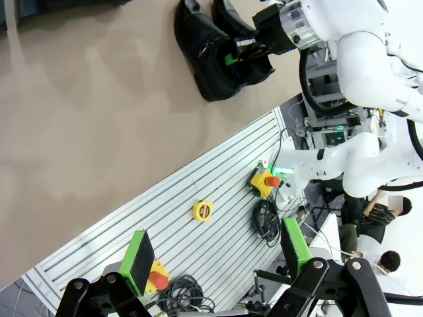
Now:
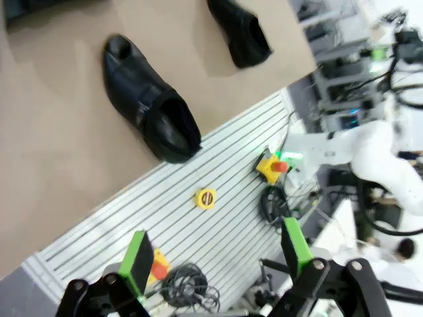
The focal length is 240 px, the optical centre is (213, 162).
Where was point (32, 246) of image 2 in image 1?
[35, 256]
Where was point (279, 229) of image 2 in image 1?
[270, 241]
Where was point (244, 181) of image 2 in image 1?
[238, 195]
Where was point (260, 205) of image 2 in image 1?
[253, 219]
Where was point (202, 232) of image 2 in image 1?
[198, 244]
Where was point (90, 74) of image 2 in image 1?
[102, 84]
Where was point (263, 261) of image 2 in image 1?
[257, 271]
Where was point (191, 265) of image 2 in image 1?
[187, 276]
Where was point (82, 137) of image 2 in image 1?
[91, 146]
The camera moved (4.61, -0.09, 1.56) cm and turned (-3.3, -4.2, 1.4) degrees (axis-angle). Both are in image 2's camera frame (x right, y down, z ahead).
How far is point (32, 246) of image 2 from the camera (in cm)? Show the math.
Match in image 1: (35, 256)
Lens distortion: too large to triangulate
Estimated depth ~ 31.3 cm
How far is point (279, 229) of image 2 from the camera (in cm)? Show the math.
Match in image 1: (270, 241)
Lens distortion: too large to triangulate
Estimated depth ~ 86.2 cm
